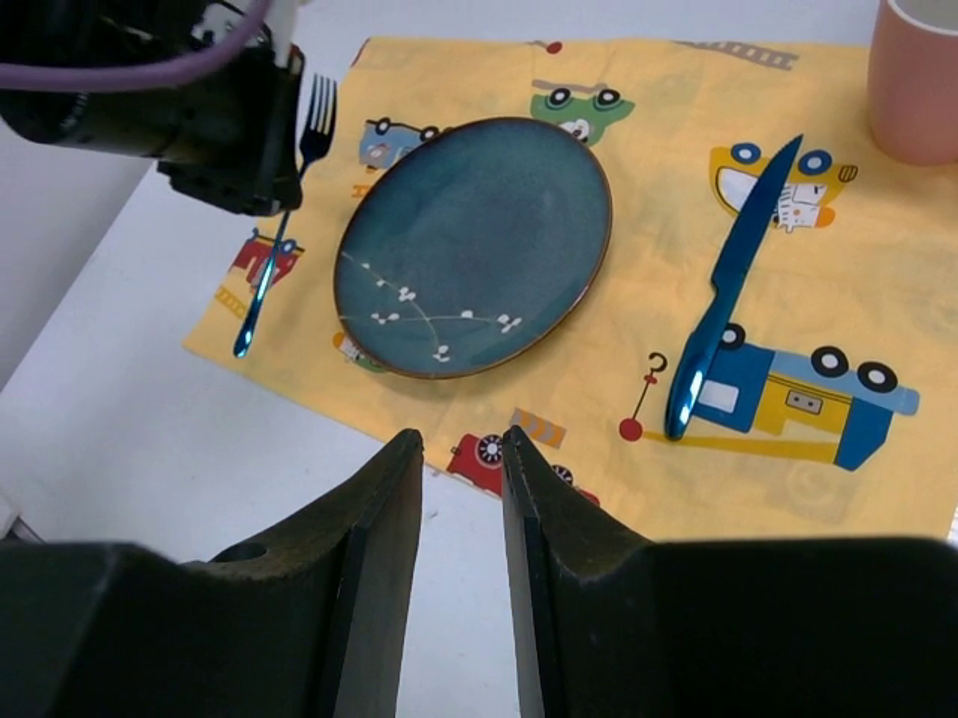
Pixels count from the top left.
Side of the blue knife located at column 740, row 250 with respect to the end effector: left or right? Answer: Easy: right.
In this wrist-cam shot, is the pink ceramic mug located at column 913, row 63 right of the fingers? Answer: yep
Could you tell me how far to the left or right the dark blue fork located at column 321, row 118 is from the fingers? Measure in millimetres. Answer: It comes to 110 mm to the left.
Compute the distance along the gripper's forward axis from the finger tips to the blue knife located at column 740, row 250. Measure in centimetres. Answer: 20 cm.
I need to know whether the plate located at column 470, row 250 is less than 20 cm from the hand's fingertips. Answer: nope
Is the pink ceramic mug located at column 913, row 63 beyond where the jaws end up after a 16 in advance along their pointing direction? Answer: nope
